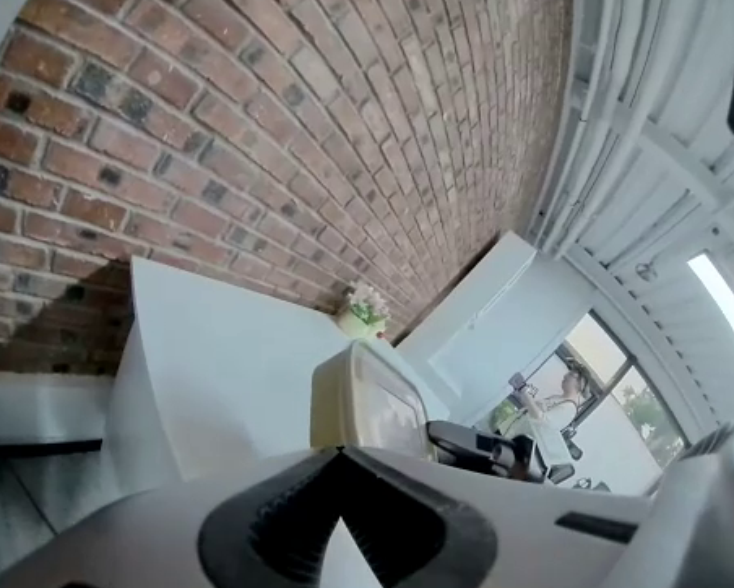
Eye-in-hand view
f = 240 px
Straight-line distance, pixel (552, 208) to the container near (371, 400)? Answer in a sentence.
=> The actual distance between pixel (552, 208) and the container near (371, 400) is close to 259.6 cm.
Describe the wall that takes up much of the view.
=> It is a reddish-brown brick wall with some darker bricks.
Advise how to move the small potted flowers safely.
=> Hold the pot, keeping it upright.
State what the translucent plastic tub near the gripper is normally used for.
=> It is normally used for storing food or small items.
